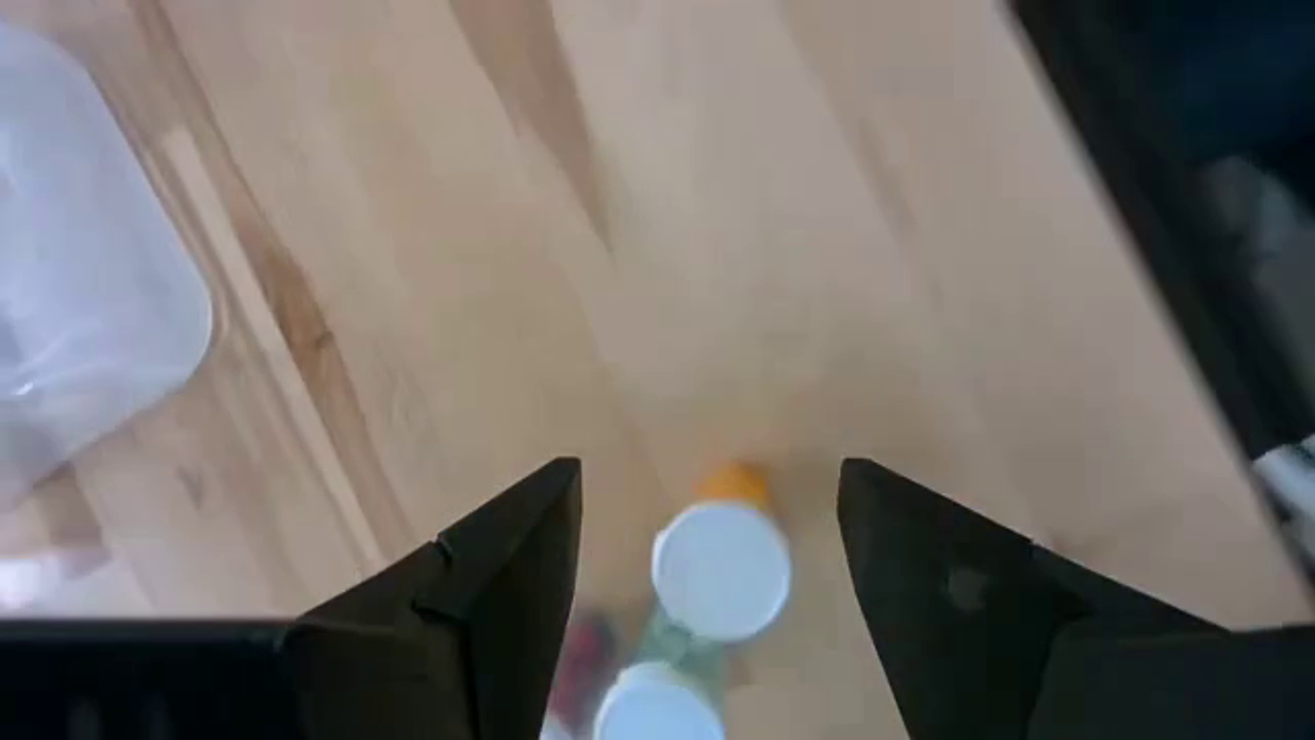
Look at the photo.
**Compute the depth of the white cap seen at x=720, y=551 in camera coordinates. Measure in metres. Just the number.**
0.136

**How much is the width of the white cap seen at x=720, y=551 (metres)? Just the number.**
0.028

